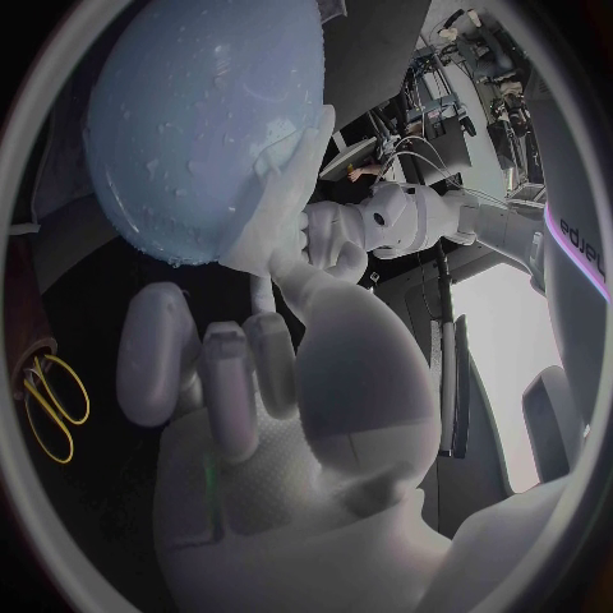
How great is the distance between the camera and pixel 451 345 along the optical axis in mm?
432

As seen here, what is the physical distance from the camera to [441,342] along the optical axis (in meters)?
0.469
